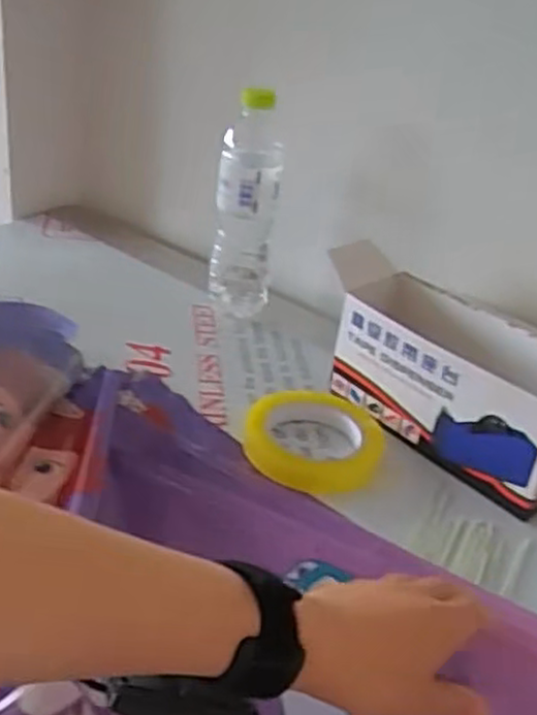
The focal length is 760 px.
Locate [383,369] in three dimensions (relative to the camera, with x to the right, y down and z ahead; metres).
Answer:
(0.095, 0.011, 0.645)

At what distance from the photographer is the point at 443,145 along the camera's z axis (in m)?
0.78

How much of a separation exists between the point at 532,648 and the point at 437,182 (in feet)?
1.66

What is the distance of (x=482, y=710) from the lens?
15.95 inches

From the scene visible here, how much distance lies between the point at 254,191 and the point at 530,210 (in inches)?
13.87

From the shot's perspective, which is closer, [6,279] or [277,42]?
[277,42]

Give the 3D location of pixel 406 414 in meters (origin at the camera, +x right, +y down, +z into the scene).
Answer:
(0.113, 0.048, 0.640)

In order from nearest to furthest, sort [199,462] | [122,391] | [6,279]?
[199,462]
[122,391]
[6,279]

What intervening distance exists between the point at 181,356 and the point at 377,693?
0.44 metres

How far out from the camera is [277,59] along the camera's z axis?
0.66 meters

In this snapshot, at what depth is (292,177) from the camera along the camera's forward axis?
2.575ft

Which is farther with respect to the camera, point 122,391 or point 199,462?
point 122,391

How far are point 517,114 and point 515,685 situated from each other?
535 millimetres

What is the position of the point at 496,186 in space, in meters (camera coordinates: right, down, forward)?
(0.239, -0.182, 0.837)

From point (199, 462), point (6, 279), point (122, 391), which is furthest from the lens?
point (6, 279)

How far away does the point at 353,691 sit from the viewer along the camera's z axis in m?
0.35

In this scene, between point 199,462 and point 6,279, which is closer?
point 199,462

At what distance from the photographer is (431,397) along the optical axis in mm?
615

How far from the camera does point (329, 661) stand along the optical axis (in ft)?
1.14

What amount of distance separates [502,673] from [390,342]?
10.53 inches

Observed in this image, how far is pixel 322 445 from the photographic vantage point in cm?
64.8

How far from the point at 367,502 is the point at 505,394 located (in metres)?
0.14

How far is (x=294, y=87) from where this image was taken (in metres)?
0.69
